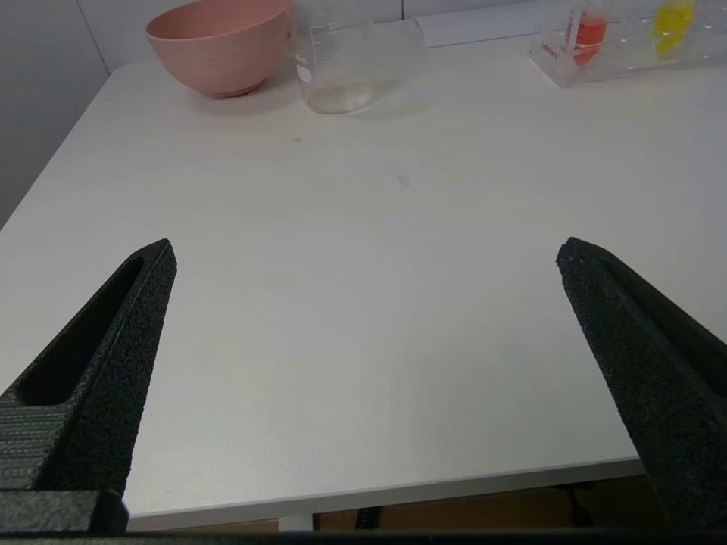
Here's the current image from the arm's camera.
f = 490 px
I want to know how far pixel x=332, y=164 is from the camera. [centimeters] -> approx. 39.3 cm
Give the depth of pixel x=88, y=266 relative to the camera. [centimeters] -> approx. 33.4 cm
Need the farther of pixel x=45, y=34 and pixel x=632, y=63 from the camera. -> pixel x=45, y=34
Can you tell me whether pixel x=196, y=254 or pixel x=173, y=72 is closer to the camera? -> pixel x=196, y=254
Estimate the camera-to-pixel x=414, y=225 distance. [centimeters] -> approx. 33.3 cm
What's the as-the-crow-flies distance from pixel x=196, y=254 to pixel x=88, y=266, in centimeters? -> approx. 8.0 cm
